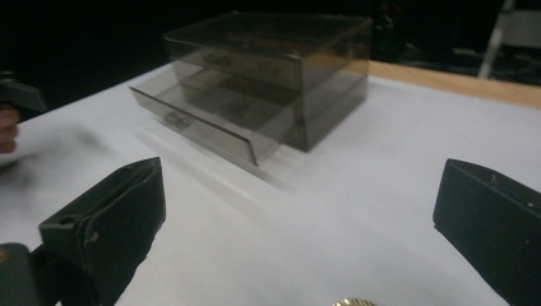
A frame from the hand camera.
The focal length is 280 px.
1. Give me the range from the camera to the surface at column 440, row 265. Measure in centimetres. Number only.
18.9
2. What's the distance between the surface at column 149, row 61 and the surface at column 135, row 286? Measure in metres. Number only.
0.541
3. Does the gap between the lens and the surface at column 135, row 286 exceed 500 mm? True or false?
False
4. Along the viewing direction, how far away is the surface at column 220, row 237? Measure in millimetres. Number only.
232
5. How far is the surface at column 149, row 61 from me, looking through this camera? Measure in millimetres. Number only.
622
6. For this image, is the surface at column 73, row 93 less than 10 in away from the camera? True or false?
False
